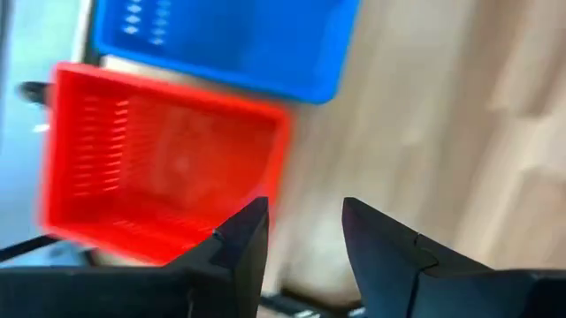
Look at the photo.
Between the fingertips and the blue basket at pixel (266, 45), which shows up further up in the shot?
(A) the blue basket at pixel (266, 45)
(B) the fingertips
(A)
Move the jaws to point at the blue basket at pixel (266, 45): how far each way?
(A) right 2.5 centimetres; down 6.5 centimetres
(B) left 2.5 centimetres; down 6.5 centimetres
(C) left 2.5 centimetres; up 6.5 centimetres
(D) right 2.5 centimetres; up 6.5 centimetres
(C)
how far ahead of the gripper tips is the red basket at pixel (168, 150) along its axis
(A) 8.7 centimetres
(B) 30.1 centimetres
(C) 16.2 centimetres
(C)
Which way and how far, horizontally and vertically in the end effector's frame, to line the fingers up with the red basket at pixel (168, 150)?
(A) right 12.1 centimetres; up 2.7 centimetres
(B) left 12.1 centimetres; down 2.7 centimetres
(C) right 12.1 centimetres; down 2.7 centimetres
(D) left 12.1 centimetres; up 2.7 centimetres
(B)
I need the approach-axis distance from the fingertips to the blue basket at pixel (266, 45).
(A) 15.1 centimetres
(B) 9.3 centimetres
(A)
